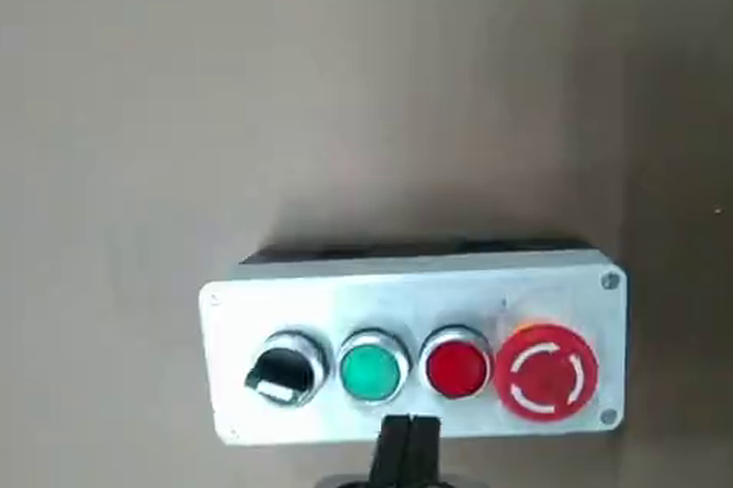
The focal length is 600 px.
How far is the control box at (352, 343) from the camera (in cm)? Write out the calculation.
True span ≈ 16.9 cm
Edges: (204, 349), (625, 334)
Apparent span = √((625 - 204)² + (349 - 334)²) = 421 px
Distance = focal length × true span / apparent span = 600 × 16.9 / 421 = 24.1 cm
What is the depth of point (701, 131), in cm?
28.5
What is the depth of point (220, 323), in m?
0.239
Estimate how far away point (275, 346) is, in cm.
23.0
